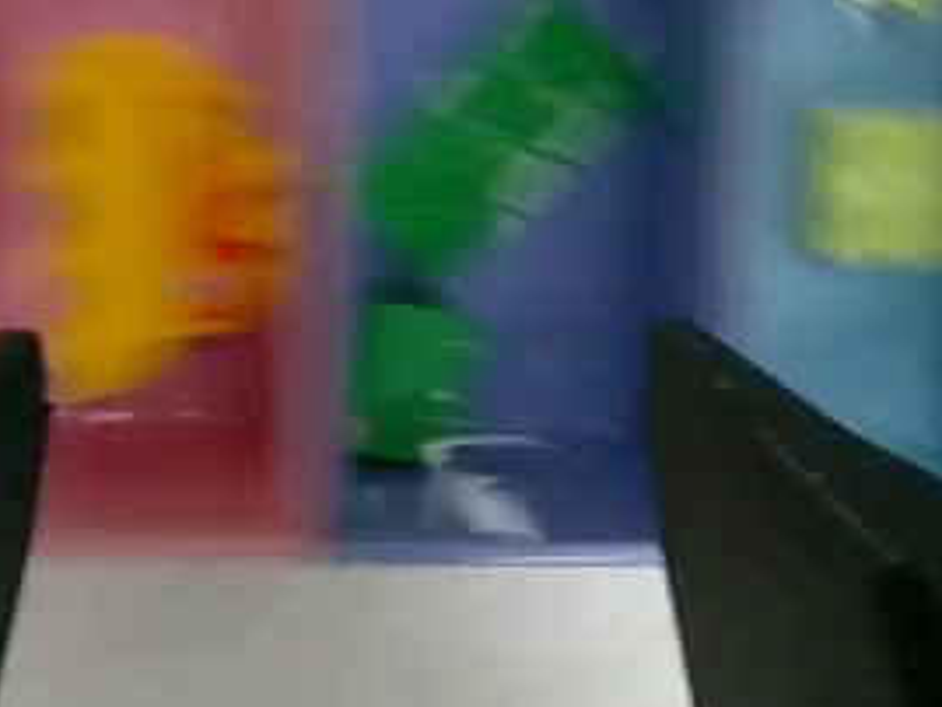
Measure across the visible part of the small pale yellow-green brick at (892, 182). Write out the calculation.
True span ~ 3.6 cm
Edges: (892, 110), (892, 267)
Apparent span = 267 - 110 = 157 px
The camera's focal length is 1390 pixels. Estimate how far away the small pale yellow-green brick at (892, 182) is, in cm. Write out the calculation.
Distance from the camera = focal length * true span / apparent span = 1390 * 3.6 / 157 = 31.9 cm
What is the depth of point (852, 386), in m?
0.319
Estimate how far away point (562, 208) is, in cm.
31.2
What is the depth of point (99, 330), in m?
0.251
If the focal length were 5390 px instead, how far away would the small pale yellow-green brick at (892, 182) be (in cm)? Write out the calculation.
Distance from the camera = focal length * true span / apparent span = 5390 * 3.6 / 157 = 123.6 cm
